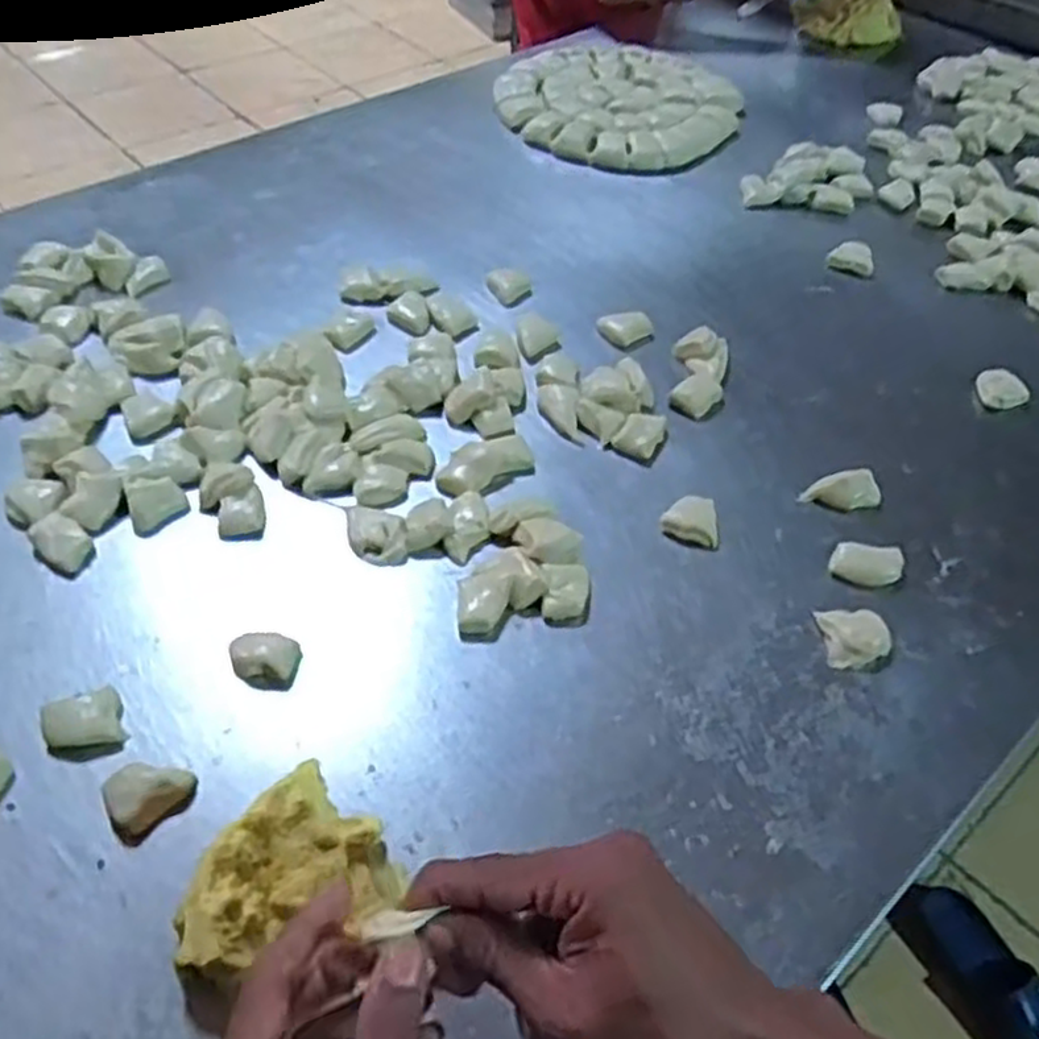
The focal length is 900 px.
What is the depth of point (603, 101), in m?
1.13
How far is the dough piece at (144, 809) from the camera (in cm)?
50.7
